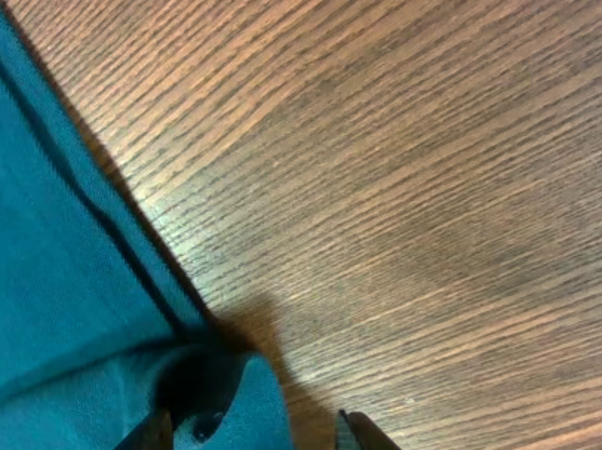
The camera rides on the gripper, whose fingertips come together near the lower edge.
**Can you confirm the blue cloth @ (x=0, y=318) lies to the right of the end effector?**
no

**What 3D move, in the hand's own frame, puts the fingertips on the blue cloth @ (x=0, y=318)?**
left 10.3 centimeters, down 2.8 centimeters and forward 8.7 centimeters

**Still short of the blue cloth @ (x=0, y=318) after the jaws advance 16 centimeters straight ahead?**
no

